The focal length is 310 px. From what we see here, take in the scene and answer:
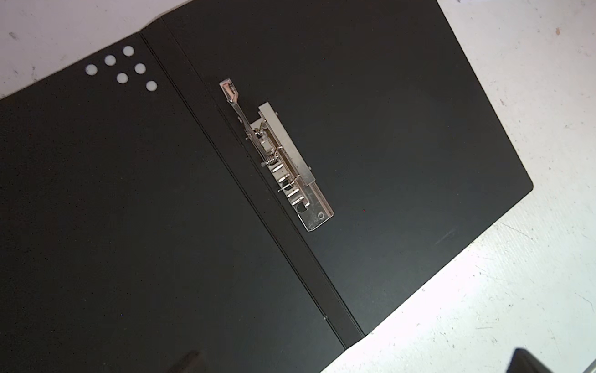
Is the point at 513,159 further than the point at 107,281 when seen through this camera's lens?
Yes

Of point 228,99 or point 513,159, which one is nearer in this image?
point 228,99

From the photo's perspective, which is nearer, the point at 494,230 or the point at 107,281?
the point at 107,281

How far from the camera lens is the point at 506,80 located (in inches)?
11.65

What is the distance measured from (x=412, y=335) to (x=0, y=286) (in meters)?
0.330

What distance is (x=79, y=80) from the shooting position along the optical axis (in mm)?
273

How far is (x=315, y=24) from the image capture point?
0.937 feet

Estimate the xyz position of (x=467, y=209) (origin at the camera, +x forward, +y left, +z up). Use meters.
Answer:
(0.285, -0.173, -0.022)

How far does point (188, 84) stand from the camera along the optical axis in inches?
10.89

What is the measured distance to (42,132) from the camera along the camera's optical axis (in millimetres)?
270

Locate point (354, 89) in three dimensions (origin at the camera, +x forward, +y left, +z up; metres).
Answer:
(0.284, -0.055, 0.084)

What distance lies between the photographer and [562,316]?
0.943 ft

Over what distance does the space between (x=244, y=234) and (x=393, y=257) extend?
0.137 m

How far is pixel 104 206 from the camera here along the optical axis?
26.9 cm

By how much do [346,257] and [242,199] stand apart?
0.103 m

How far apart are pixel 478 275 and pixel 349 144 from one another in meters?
0.182

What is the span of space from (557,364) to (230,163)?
1.287ft

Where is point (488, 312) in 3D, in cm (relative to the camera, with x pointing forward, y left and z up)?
(28.3, -19.7, -12.2)

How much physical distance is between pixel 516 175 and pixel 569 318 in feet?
0.538

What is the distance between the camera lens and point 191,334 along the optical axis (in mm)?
267

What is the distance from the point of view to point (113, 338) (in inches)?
10.38
